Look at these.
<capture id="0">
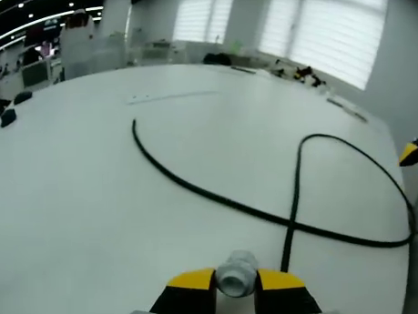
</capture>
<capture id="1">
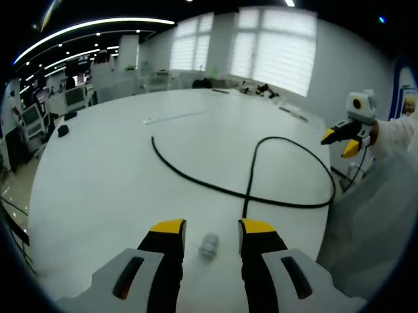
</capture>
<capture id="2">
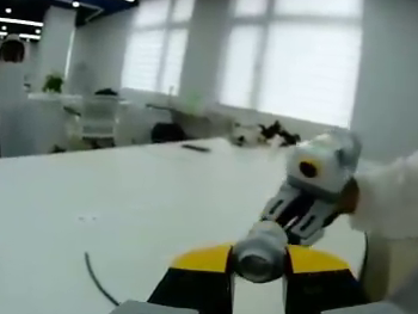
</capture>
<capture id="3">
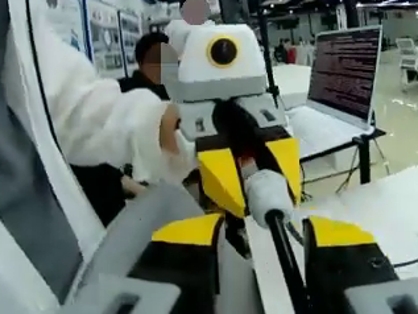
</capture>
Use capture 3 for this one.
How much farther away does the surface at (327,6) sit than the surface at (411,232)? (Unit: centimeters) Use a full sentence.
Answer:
The camera's distance to the surface at (327,6) is greater than its distance to the surface at (411,232) by 334 cm.
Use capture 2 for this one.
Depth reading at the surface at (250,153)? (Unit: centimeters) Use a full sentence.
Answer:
Looking through the camera, the surface at (250,153) is about 154 cm away.
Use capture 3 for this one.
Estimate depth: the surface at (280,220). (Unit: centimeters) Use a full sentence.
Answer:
In camera coordinates, the surface at (280,220) has a depth of 12 cm.
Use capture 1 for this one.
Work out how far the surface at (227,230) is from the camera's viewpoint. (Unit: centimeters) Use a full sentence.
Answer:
The z-distance from the camera to the surface at (227,230) is 18 cm.
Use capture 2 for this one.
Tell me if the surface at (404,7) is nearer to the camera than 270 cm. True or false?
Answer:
True
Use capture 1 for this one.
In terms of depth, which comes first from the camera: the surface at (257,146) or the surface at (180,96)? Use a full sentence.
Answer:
Checking the surface at (257,146) against the surface at (180,96), the one with less depth is the surface at (257,146).
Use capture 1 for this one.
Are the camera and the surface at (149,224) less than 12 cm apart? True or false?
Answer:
False
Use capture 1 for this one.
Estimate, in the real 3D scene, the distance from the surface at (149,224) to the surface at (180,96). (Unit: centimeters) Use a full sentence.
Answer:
The estimated distance from the surface at (180,96) to the surface at (149,224) is 86 cm.
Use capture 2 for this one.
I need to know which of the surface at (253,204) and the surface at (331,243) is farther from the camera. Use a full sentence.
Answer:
Of the surface at (253,204) and the surface at (331,243), the more remote from the camera is the surface at (253,204).
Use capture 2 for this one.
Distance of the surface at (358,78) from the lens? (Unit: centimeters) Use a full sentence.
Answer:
The distance from the camera to the surface at (358,78) is 195 cm.
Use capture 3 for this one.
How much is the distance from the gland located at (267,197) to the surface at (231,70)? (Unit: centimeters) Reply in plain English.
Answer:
Straight-line distance, the gland located at (267,197) to the surface at (231,70): 14 cm.
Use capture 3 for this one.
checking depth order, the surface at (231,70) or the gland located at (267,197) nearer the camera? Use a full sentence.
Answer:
Between the surface at (231,70) and the gland located at (267,197), the one that comes first in depth is the gland located at (267,197).
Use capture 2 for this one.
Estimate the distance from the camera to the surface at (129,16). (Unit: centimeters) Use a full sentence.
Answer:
The distance between the lens and the surface at (129,16) is 390 cm.
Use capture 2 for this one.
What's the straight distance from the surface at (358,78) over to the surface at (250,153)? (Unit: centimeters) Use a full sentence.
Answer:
Taking depth into account, the surface at (358,78) and the surface at (250,153) are 137 cm apart.
